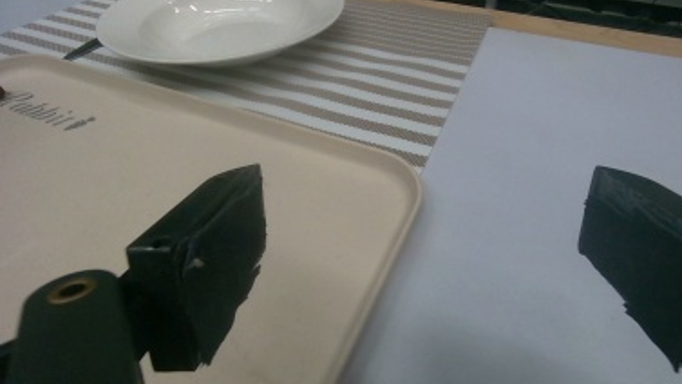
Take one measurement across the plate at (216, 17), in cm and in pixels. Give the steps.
Physical span ≈ 20.6 cm
Edges: (96, 29), (343, 6)
Span in pixels = √((343 − 96)² + (29 − 6)²) = 248 px
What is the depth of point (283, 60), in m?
0.351
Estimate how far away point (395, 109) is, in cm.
29.8
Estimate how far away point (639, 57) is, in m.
0.358
